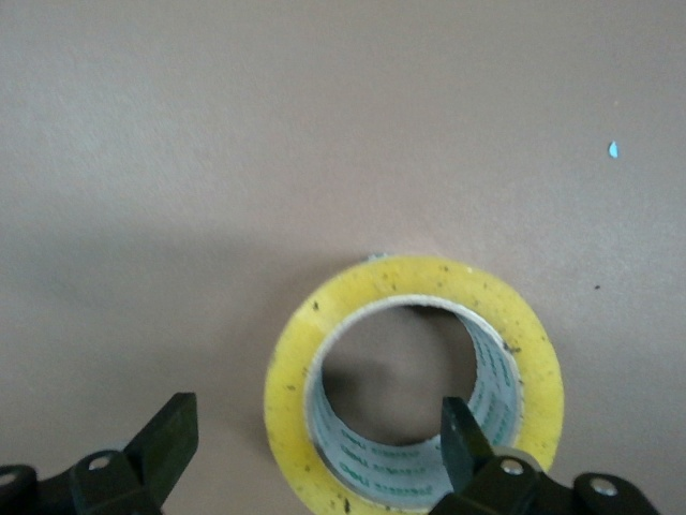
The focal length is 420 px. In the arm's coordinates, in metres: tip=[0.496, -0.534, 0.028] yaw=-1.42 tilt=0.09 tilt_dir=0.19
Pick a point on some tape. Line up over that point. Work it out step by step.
Tape: at (341, 472)
Where the gripper would land: (320, 419)
Offset right in the picture ~ 0.008 m
Offset up in the picture ~ -0.019 m
Picture right, in the arm's axes = (cos(yaw), sin(yaw)) = (cos(-1.42), sin(-1.42)) = (0.150, -0.989)
Picture up, in the arm's axes = (-sin(yaw), cos(yaw)) = (0.989, 0.150)
Move = offset right * picture right + offset up * picture up = 0.008 * (0.150, -0.989) + (-0.019) * (0.989, 0.150) = (-0.018, -0.011) m
New position = tip + move = (0.496, -0.534) + (-0.018, -0.011) = (0.478, -0.545) m
Distance to move = sqrt((-0.018)**2 + (-0.011)**2) = 0.021 m
Already lined up (within 0.02 m)? 0.021 >= 0.02, so no
